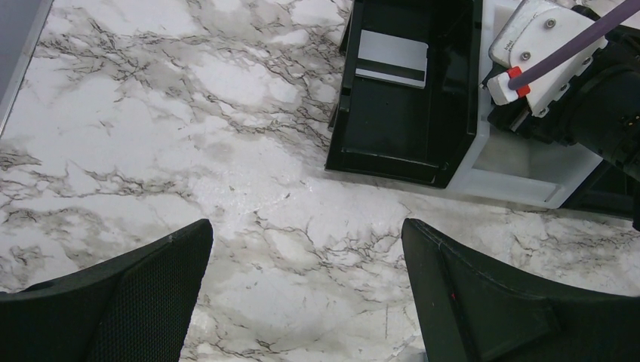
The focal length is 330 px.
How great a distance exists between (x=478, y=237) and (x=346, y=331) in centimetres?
16.9

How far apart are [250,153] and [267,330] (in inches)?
6.75

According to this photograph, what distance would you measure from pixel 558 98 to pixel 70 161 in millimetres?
420

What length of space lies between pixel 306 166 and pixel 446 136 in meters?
0.14

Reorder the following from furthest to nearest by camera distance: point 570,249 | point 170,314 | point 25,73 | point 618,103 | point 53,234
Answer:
point 570,249 → point 25,73 → point 53,234 → point 618,103 → point 170,314

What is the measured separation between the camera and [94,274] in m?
0.08

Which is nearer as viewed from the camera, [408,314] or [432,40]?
[408,314]

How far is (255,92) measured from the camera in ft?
1.12

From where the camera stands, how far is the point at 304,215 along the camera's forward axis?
0.33 metres

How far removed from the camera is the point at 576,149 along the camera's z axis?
30.9 cm

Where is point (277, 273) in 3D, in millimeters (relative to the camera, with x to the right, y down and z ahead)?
(-44, 85, 314)

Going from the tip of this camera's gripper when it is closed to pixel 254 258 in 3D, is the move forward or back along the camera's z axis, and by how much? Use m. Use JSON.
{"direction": "forward", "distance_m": 0.165}

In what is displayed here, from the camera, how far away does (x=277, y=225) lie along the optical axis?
1.055 feet

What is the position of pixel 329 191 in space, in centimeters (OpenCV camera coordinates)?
(0.6, 0.6, 33.3)

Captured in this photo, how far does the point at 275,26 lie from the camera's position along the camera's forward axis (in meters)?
0.36

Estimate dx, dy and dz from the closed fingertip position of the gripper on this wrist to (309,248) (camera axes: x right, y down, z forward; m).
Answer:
(-0.006, 0.044, 0.172)

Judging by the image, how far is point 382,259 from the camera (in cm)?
32.8

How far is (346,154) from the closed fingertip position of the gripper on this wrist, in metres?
0.16

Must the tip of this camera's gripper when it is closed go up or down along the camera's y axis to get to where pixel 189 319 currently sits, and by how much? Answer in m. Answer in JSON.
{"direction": "down", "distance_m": 0.032}

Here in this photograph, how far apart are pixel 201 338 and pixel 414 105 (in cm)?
31.7

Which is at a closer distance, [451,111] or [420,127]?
[451,111]

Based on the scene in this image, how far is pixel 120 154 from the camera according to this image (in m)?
0.32

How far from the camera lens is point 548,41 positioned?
199mm

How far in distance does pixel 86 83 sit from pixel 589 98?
0.44m

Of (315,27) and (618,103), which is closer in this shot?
(618,103)

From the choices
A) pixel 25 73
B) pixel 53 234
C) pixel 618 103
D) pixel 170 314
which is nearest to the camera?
pixel 170 314

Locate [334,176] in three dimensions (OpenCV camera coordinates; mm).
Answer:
(12, -9, 337)
